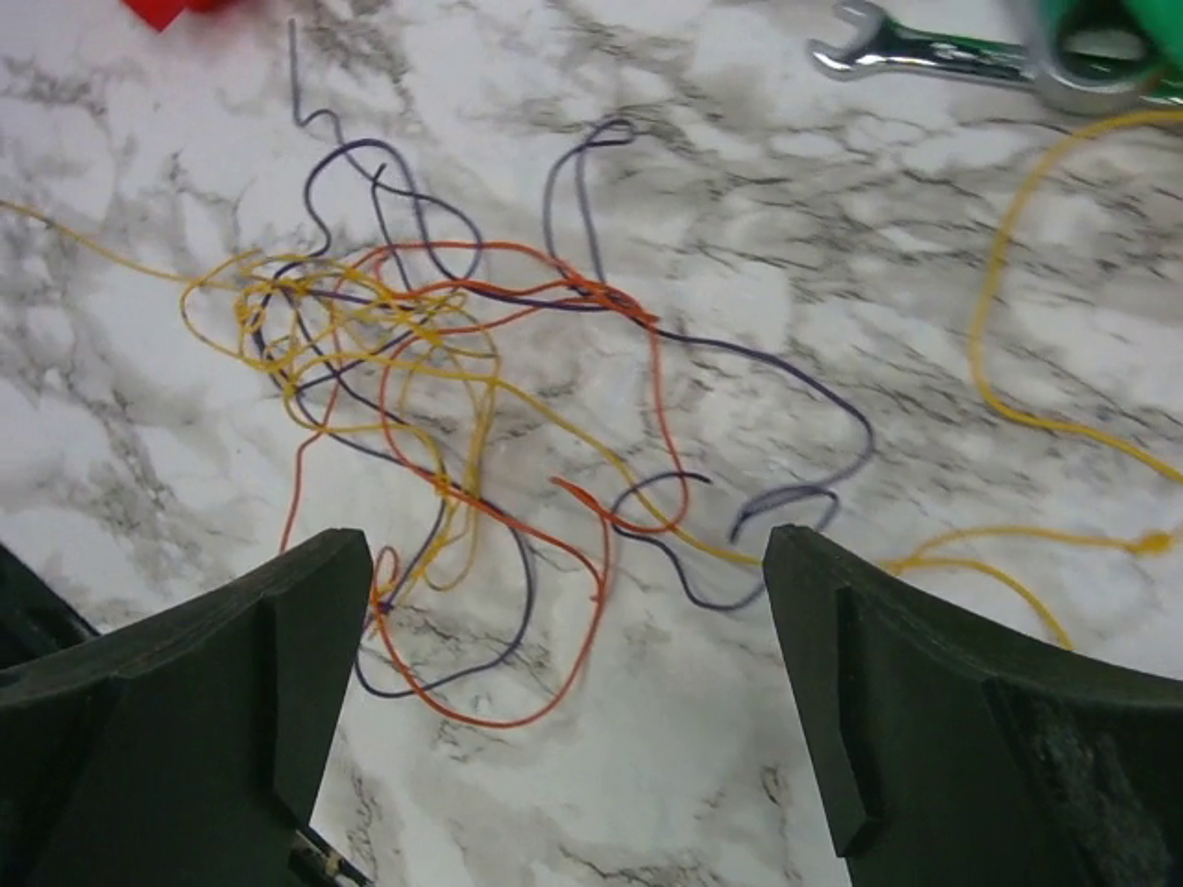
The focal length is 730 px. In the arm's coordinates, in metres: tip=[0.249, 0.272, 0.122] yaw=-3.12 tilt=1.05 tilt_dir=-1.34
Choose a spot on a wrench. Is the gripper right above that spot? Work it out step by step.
Wrench: pixel (884, 47)
Where the gripper would land: (690, 546)
Offset right in the picture ≈ 0.074 m
Offset up in the picture ≈ 0.162 m
Picture right, in the arm's axes = (cos(yaw), sin(yaw)) = (cos(-3.12), sin(-3.12)) = (-1.000, -0.022)
Picture up, in the arm's axes = (-sin(yaw), cos(yaw)) = (0.022, -1.000)
Move = offset right * picture right + offset up * picture up = 0.074 * (-1.000, -0.022) + 0.162 * (0.022, -1.000) = (-0.070, -0.164) m
Target = tip + move = (0.249, 0.272) + (-0.070, -0.164) = (0.179, 0.108) m
Distance to move = sqrt((-0.070)^2 + (-0.164)^2) = 0.178 m
Lined up (within 0.02 m)? 0.178 >= 0.02, so no
